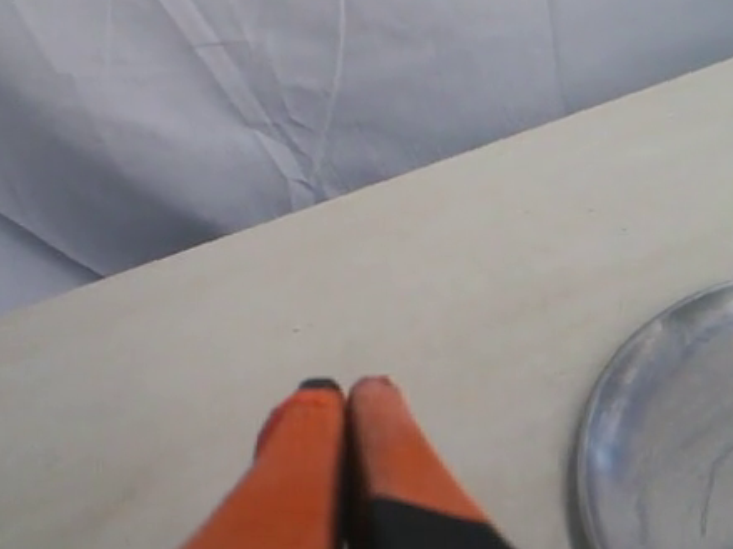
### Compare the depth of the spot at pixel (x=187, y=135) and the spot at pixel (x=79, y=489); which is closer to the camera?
The spot at pixel (x=79, y=489).

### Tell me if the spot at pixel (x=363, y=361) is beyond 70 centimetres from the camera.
No.

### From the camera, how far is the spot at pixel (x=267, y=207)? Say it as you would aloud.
Seventy-five centimetres.

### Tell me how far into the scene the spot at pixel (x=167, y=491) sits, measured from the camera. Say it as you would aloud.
Forty-five centimetres.

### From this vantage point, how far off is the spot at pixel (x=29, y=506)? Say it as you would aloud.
Forty-six centimetres.

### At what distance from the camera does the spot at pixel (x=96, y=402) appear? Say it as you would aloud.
Fifty-one centimetres.

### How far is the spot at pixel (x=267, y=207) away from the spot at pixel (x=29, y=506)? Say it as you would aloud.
Thirty-six centimetres.

